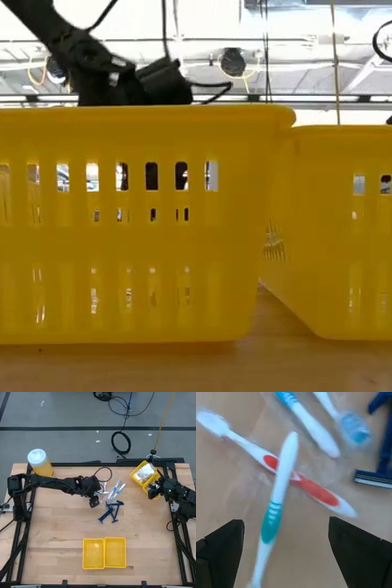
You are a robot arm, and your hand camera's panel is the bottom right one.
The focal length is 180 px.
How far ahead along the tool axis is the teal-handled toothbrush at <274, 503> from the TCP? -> 2.9 cm
